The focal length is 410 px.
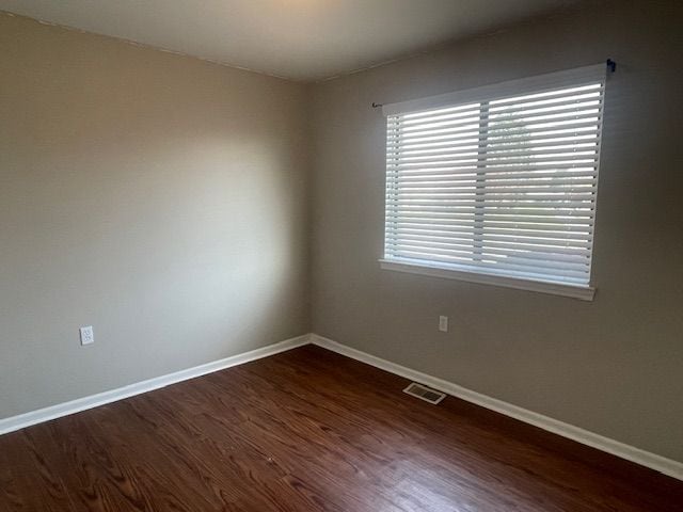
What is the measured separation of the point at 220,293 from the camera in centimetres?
329

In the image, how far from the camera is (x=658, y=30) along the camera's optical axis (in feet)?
6.46

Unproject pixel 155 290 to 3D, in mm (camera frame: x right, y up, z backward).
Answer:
(-1323, -246, -2936)

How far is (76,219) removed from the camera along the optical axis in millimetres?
2559

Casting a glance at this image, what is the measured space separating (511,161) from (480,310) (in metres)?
0.96

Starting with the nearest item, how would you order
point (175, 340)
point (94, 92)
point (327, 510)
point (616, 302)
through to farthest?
point (327, 510)
point (616, 302)
point (94, 92)
point (175, 340)

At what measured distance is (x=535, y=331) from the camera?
8.13ft

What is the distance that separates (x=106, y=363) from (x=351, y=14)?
8.71 feet

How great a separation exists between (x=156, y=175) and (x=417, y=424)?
7.81 ft

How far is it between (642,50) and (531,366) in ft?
5.81

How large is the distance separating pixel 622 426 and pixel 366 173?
232 cm

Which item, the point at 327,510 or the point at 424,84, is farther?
the point at 424,84

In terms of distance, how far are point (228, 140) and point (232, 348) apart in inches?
65.7

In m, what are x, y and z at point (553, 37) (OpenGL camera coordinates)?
(1.17, 1.21, -2.29)

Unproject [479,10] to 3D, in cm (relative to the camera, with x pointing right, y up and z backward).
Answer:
(74, 131, -220)

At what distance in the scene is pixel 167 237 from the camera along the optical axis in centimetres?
295

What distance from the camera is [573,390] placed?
2.35m

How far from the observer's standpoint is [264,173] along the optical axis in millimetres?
3459

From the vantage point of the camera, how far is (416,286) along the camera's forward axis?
121 inches

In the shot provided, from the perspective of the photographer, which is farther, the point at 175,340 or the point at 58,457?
the point at 175,340

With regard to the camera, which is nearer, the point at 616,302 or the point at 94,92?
the point at 616,302

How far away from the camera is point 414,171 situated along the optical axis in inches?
119

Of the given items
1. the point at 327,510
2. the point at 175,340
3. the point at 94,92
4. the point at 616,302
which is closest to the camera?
the point at 327,510
